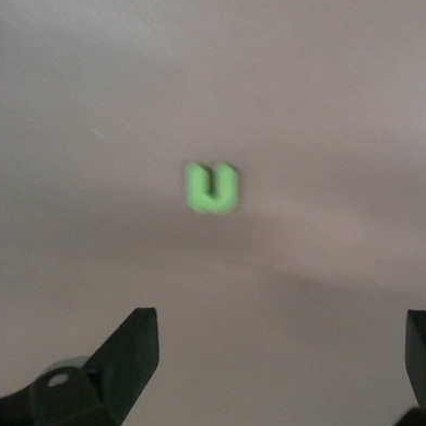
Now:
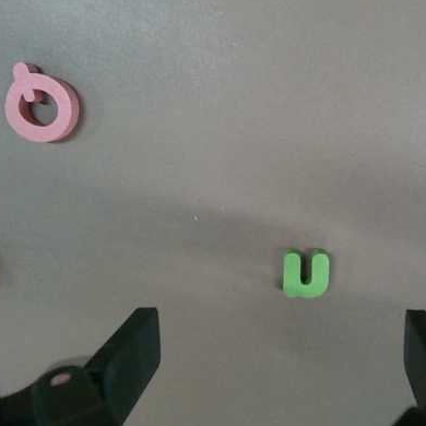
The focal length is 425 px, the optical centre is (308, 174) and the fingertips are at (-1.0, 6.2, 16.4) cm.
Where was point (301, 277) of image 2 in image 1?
[208, 191]
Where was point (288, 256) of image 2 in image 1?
[195, 169]
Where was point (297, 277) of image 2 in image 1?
[204, 191]
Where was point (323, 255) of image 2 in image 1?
[231, 169]
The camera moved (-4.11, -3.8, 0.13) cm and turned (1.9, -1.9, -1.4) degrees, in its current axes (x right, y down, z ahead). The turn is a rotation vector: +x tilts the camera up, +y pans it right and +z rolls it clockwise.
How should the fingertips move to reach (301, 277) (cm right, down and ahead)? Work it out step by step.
In image 1: (208, 191)
Lens distortion: small
Corrected for the turn = (208, 191) rotated by (-1.9, 1.9, 1.4) degrees = (222, 203)
Shift in x = 222 - 301 = -79 px
Pixels from centre = 222 - 308 = -86 px
Depth = (focal length * move right - pixels from centre * move ahead) / shift = (425 * (-4.11) - (-86) * 0.13) / (-79) = (-1746.75 - (-11.18)) / (-79) = -1735.57 / (-79) = 22.0 cm
Right of the camera = (x - centre x) * depth / focal length = (301 - 308) * 22.0 / 425 = -0.4 cm
Down from the camera = (y - centre y) * depth / focal length = (277 - 174) * 22.0 / 425 = 5.3 cm
From the fingertips = (right, down, depth) - fingertips = (-0.4, 5.3, 22.0) - (-1.0, 6.2, 16.4) = (0.6, -0.9, 5.6) cm
Would closing now pinch that exact spot? no
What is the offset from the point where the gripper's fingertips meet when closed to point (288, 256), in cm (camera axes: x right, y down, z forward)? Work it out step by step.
In image 1: (195, 169)
Lens distortion: small
Corrected for the turn = (195, 169) rotated by (-1.9, 1.9, 1.4) degrees = (210, 181)
Shift in x = 210 - 288 = -78 px
Pixels from centre = 210 - 308 = -98 px
Depth = (focal length * move right - pixels from centre * move ahead) / shift = (425 * (-4.11) - (-98) * 0.13) / (-78) = (-1746.75 - (-12.74)) / (-78) = -1734.01 / (-78) = 22.2 cm
Right of the camera = (x - centre x) * depth / focal length = (288 - 308) * 22.2 / 425 = -1.0 cm
Down from the camera = (y - centre y) * depth / focal length = (256 - 174) * 22.2 / 425 = 4.3 cm
From the fingertips = (right, down, depth) - fingertips = (-1.0, 4.3, 22.2) - (-1.0, 6.2, 16.4) = (0.0, -1.9, 5.8) cm
Would closing now pinch that exact spot? no
